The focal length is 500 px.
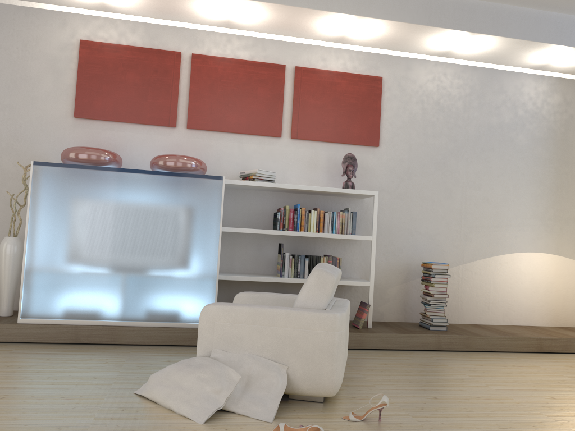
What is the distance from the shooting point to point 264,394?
9.60ft

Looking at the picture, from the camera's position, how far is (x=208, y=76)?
5.25 meters

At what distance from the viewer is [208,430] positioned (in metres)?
2.57

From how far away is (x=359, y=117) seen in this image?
554 centimetres

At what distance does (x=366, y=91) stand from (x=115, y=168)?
284 cm

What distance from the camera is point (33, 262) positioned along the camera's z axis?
4271 mm

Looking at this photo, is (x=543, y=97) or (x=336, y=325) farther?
(x=543, y=97)

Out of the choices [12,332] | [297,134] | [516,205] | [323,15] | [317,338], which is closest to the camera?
[317,338]

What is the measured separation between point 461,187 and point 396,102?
4.04 ft

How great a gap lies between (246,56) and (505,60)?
300 cm

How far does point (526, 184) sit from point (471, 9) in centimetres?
216

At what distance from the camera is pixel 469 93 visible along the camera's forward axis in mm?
5843

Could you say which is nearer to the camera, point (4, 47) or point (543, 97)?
point (4, 47)

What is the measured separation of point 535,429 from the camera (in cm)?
287

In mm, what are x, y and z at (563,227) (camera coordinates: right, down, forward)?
(3328, 139, 6005)

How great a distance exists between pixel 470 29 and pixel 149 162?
3.56 meters

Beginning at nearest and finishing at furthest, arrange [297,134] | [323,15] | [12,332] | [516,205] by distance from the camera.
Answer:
[12,332] → [323,15] → [297,134] → [516,205]

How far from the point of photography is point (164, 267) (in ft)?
14.7

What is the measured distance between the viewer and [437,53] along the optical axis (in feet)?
18.7

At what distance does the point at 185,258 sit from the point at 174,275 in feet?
0.56

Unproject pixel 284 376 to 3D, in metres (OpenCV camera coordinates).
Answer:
(-0.02, 0.98, 3.01)

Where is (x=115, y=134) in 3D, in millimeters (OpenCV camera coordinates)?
(-1759, -829, 5090)

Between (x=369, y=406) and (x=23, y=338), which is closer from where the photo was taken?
(x=369, y=406)
